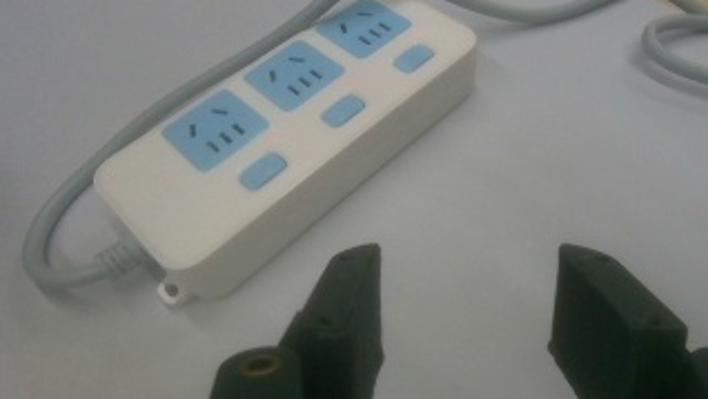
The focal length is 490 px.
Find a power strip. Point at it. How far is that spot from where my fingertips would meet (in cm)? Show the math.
Where the fingertips would meet: at (464, 277), depth: about 11.2 cm
Power strip: at (292, 150), depth: about 19.3 cm
Forward = object depth - fingertip depth = 19.3 - 11.2 = 8.1 cm
Right of the fingertips: about -6.2 cm
Down from the fingertips: about -4.6 cm
Total distance = sqrt(forward^2 + right^2 + down^2) = sqrt(8.1^2 + (-6.2)^2 + (-4.6)^2) = 11.2 cm
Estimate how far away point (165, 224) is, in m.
0.178
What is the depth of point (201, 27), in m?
0.277
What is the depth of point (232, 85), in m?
0.211
